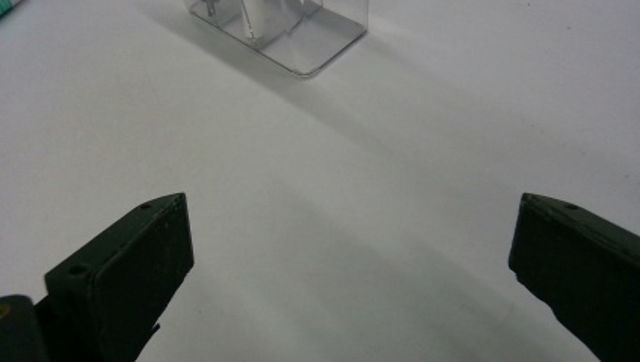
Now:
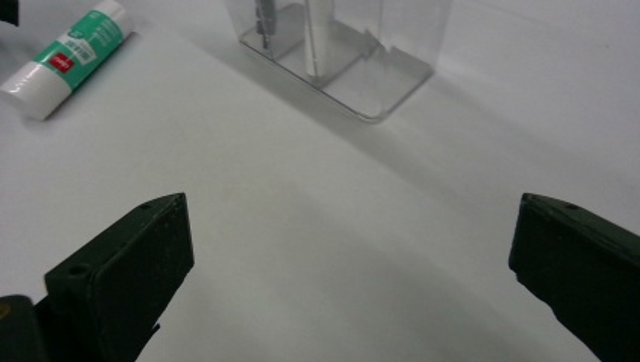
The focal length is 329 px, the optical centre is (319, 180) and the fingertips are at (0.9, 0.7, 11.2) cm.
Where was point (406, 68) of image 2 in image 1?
[339, 29]
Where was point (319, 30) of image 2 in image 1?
[254, 0]
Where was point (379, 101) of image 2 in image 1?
[312, 59]
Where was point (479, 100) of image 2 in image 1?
[406, 55]
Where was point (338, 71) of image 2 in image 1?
[276, 35]
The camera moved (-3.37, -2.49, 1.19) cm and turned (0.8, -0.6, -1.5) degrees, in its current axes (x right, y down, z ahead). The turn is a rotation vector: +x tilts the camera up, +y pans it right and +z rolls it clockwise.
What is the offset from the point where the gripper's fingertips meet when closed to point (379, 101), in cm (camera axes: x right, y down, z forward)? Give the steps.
In image 1: (312, 59)
Lens distortion: small
With the camera's turn undone = (312, 59) rotated by (-0.8, 0.6, 1.5) degrees = (319, 64)
Parallax in x = 319 - 379 = -60 px
Pixels from centre = 319 - 319 = 0 px
Depth = (focal length · move right - pixels from centre · move ahead) / parallax = (329 · (-3.37) - 0 · 1.19) / (-60) = (-1108.73 - 0) / (-60) = -1108.73 / (-60) = 18.5 cm
Right of the camera = (x - centre x) · depth / focal length = (379 - 319) · 18.5 / 329 = 3.4 cm
Down from the camera = (y - centre y) · depth / focal length = (101 - 180) · 18.5 / 329 = -4.4 cm
From the fingertips = (right, down, depth) - fingertips = (3.4, -4.4, 18.5) - (0.9, 0.7, 11.2) = (2.5, -5.1, 7.3) cm
Is that point where the fingertips would close? no
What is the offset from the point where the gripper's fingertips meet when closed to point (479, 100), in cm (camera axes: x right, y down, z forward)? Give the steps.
In image 1: (406, 55)
Lens distortion: small
With the camera's turn undone = (406, 55) rotated by (-0.8, 0.6, 1.5) degrees = (412, 62)
Parallax in x = 412 - 479 = -67 px
Pixels from centre = 412 - 319 = 93 px
Depth = (focal length · move right - pixels from centre · move ahead) / parallax = (329 · (-3.37) - 93 · 1.19) / (-67) = (-1108.73 - 110.67) / (-67) = -1219.4 / (-67) = 18.2 cm
Right of the camera = (x - centre x) · depth / focal length = (479 - 319) · 18.2 / 329 = 8.9 cm
Down from the camera = (y - centre y) · depth / focal length = (100 - 180) · 18.2 / 329 = -4.4 cm
From the fingertips = (right, down, depth) - fingertips = (8.9, -4.4, 18.2) - (0.9, 0.7, 11.2) = (8.0, -5.1, 7.0) cm
Is that point where the fingertips would close? no
